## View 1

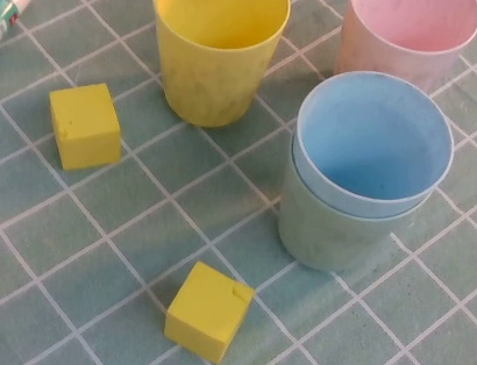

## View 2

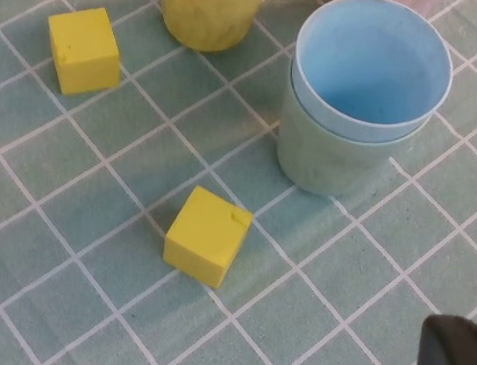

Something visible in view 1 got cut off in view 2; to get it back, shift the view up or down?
up
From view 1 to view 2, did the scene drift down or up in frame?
up
